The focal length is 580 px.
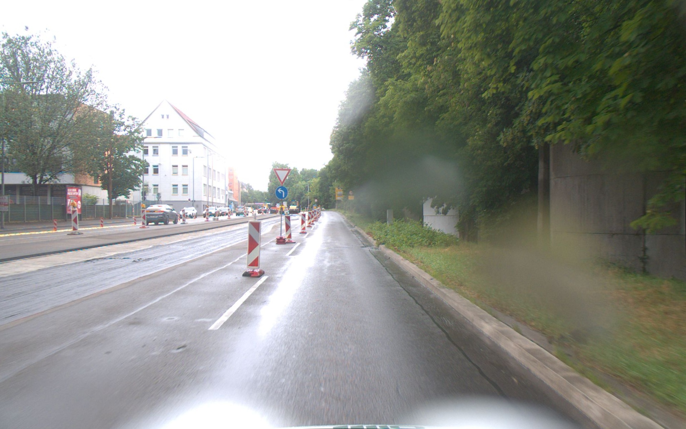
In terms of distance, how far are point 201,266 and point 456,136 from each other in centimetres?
1002

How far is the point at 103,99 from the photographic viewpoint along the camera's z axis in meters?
54.0

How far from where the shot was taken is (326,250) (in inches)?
852

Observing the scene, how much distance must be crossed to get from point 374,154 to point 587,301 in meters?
33.1

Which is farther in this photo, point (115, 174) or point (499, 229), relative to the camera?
point (115, 174)

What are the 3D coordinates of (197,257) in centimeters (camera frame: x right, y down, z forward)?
(-474, 139, 1812)

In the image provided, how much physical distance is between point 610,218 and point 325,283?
320 inches

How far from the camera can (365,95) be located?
4686cm

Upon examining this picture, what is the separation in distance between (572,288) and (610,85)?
3.07 metres

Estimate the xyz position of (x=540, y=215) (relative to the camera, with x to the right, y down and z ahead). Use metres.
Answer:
(6.53, 0.14, 19.59)

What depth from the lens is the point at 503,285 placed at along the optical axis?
1004cm

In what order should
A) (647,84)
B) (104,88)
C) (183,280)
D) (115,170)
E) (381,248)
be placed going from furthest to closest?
(115,170)
(104,88)
(381,248)
(183,280)
(647,84)

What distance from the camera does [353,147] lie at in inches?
1970

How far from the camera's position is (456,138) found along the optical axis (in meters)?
20.5

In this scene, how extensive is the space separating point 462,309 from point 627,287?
260 cm

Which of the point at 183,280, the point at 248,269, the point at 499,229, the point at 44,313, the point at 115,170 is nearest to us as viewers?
the point at 44,313

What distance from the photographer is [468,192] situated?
77.1 feet

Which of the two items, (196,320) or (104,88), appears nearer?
(196,320)

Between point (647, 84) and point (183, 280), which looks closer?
point (647, 84)

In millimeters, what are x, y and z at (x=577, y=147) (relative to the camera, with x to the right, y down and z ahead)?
(6214, -1634, 15646)

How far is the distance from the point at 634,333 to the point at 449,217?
27887 millimetres

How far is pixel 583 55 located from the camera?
8771mm

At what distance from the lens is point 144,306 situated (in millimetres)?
8992
